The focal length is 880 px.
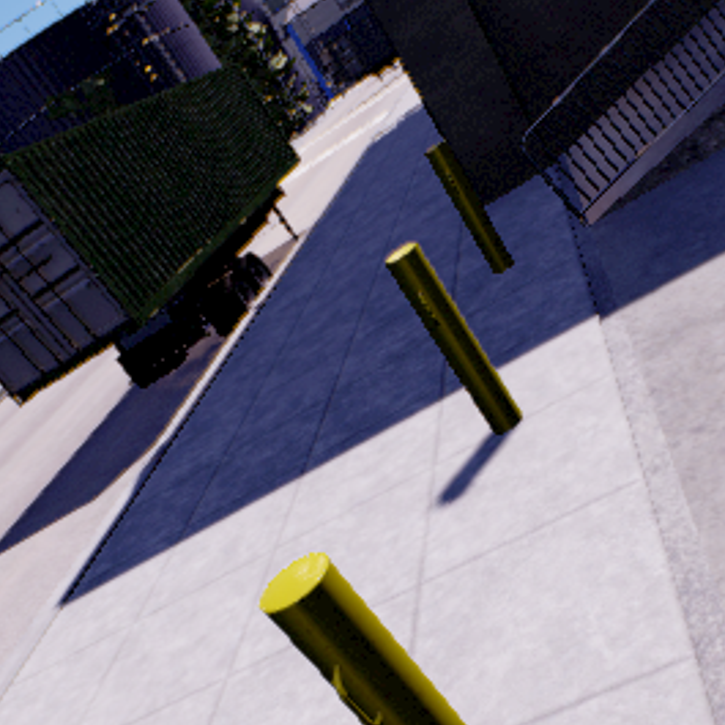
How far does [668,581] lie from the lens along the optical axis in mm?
3172

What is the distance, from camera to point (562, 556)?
148 inches

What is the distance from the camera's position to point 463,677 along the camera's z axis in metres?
3.43

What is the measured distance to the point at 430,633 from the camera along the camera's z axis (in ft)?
12.7

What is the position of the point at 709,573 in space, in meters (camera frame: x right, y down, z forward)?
(1.33, 0.80, 3.13)

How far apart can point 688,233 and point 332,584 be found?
506 centimetres

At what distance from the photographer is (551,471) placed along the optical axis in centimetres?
448

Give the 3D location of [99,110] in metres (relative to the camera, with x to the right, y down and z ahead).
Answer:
(-14.91, -13.89, 58.93)

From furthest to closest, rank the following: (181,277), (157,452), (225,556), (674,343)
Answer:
1. (181,277)
2. (157,452)
3. (225,556)
4. (674,343)

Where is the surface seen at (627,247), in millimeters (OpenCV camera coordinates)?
(2080, -846, 6894)

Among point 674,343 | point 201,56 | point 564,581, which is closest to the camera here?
point 564,581

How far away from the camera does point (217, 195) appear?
55.8 ft

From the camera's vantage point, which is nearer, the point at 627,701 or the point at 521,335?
the point at 627,701

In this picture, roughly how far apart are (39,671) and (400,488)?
3.20 metres

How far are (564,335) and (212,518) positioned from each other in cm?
319

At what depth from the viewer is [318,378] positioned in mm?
8883

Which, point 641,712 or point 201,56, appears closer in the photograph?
point 641,712

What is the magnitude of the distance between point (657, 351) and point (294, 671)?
2736mm

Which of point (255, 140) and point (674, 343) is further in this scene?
point (255, 140)

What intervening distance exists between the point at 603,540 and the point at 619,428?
3.05 ft

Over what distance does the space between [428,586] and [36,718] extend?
3.19 m

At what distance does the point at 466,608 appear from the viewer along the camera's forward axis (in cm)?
385

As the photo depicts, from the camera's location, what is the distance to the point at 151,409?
14.5 meters
